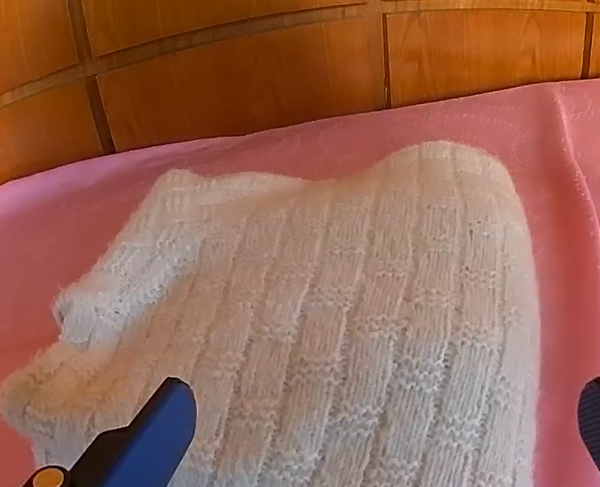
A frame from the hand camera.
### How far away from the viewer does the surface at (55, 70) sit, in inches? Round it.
It's about 20 in away.

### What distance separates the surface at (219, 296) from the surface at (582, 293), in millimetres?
About 233 mm apart.

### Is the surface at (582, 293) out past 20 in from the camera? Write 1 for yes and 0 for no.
0

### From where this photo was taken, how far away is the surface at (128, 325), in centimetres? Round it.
Somewhere near 20 cm.

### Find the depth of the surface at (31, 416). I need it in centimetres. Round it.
I'd say 15 cm.

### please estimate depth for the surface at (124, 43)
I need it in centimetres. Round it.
The camera is 52 cm from the surface at (124, 43).

